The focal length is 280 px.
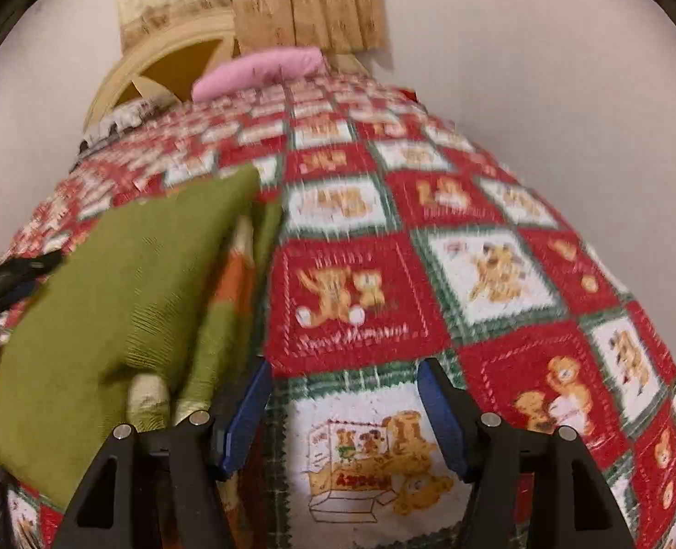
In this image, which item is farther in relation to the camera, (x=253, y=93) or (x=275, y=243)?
(x=253, y=93)

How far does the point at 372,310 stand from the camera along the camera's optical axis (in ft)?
0.485

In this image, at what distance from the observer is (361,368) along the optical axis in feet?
0.406

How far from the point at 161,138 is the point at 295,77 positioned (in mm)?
580

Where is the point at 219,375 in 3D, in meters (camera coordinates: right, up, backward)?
(-0.051, -0.042, -0.107)

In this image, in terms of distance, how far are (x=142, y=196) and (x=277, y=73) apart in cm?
86.2

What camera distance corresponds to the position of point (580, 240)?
0.213m

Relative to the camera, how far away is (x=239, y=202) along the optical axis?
0.172 meters

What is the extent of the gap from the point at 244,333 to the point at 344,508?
0.094 m

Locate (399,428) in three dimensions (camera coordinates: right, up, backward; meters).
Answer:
(0.025, -0.063, -0.101)

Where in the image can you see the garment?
(111,294)

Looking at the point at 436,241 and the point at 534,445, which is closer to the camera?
the point at 534,445

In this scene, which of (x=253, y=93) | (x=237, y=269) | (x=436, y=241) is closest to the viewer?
(x=237, y=269)

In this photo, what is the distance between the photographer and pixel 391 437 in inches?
3.87

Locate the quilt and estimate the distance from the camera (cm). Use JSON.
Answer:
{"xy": [479, 271], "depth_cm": 16.2}

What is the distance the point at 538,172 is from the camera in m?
1.027

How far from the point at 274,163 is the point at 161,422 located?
28.9cm

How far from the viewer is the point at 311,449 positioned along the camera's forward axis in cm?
9.7

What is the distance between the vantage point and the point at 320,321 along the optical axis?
0.479 feet
